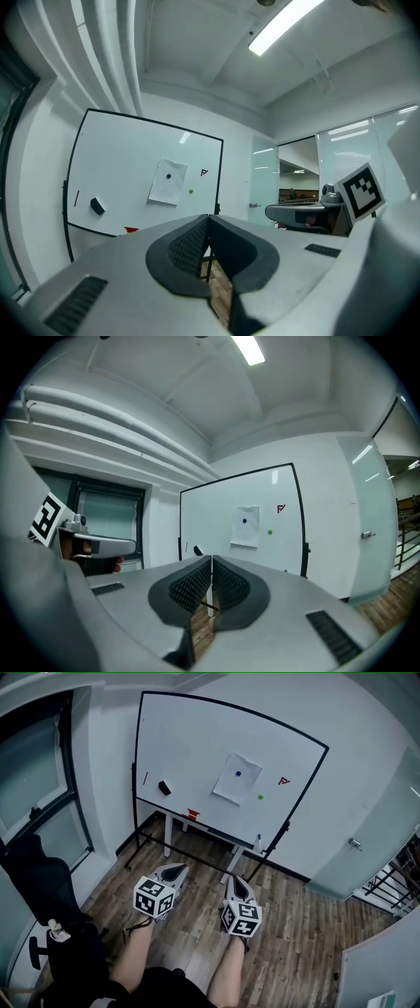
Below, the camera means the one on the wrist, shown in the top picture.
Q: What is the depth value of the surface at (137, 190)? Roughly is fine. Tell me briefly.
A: The estimated depth of the surface at (137, 190) from the camera is 65 centimeters.
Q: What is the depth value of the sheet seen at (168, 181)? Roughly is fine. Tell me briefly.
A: The estimated depth of the sheet seen at (168, 181) from the camera is 75 centimeters.
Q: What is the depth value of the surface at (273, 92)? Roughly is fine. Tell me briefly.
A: The estimated depth of the surface at (273, 92) from the camera is 202 centimeters.
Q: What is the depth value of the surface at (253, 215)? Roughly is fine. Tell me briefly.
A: The estimated depth of the surface at (253, 215) from the camera is 189 centimeters.
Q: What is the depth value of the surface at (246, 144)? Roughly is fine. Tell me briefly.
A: The estimated depth of the surface at (246, 144) from the camera is 200 centimeters.
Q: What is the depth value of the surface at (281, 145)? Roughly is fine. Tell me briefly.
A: The estimated depth of the surface at (281, 145) from the camera is 242 centimeters.
